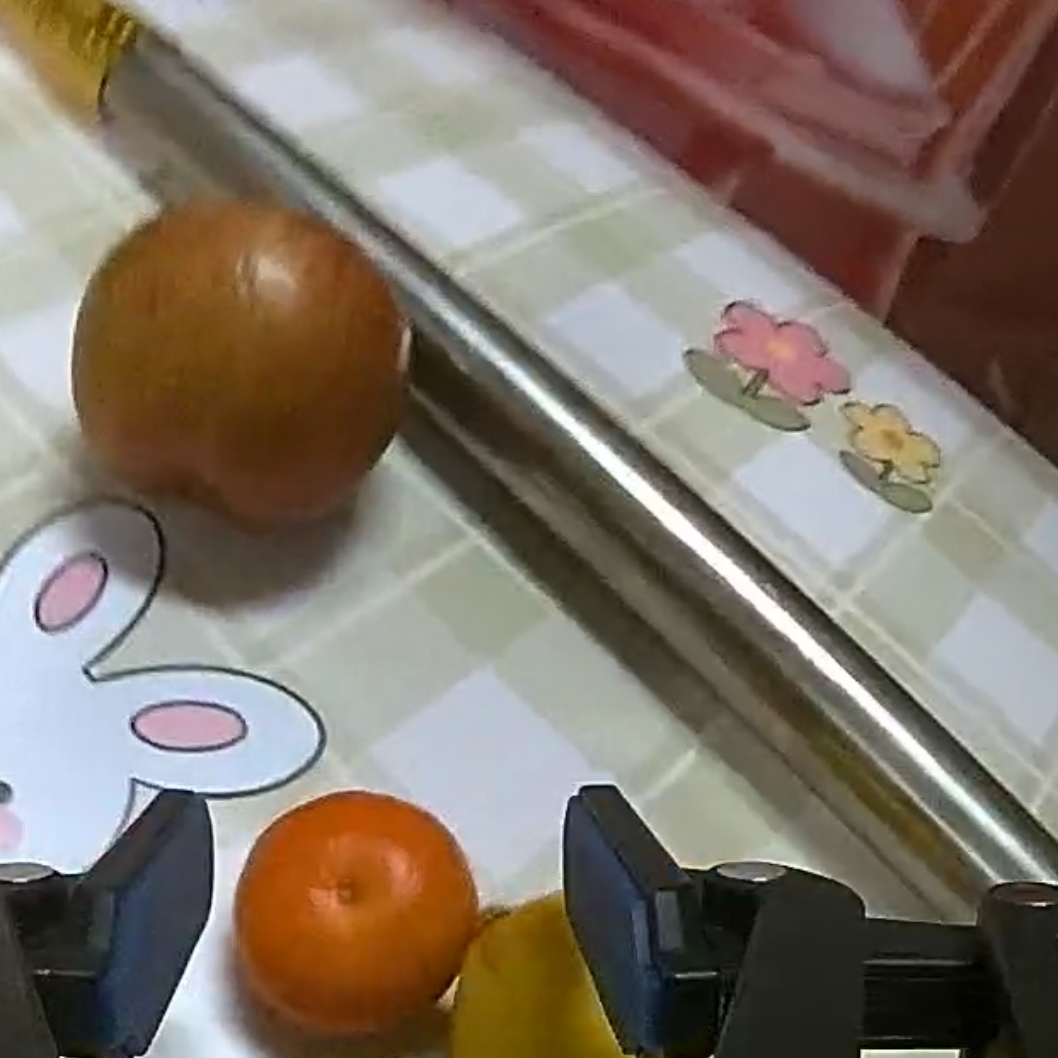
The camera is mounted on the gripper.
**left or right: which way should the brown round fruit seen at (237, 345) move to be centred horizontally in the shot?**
right

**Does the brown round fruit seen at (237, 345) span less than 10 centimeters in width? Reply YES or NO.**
YES

